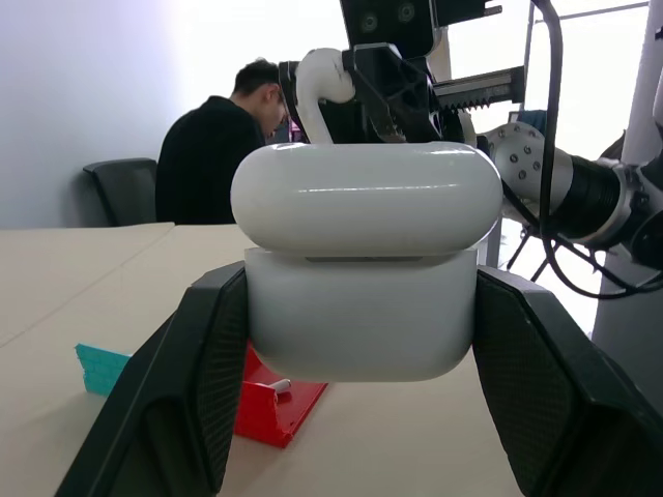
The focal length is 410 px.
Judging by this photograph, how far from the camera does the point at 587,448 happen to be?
60 mm

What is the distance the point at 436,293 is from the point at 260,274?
0.037 m

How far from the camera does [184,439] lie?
6.2 centimetres

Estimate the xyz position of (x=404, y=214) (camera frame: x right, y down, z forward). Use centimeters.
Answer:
(1.4, -0.7, 7.9)

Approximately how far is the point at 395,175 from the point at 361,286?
24 millimetres

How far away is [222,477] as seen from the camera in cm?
7.1

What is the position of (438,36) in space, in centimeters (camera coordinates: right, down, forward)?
(4.9, -9.6, 18.1)

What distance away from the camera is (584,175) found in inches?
10.85

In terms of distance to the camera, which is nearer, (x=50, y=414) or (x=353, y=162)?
(x=353, y=162)

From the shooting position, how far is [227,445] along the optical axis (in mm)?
73

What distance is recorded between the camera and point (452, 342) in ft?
0.279

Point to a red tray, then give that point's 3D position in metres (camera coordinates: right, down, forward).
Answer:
(271,398), at (-0.036, 0.093, 0.254)

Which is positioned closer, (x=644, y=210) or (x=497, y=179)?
(x=497, y=179)

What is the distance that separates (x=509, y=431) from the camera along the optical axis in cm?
7.4

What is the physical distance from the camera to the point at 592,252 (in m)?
0.326

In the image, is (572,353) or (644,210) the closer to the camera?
(572,353)

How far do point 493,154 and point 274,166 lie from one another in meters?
0.229
